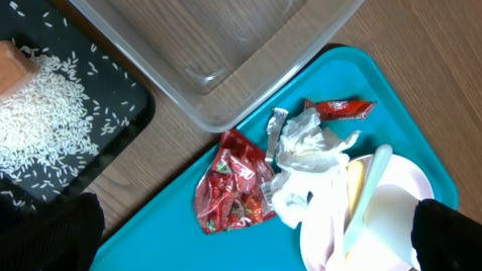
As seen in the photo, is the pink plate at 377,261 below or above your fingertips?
below
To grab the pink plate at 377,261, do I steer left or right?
right
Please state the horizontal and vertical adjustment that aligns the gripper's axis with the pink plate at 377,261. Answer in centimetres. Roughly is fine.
right: 15 cm; down: 31 cm
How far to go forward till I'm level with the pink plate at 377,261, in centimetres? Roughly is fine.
22 cm
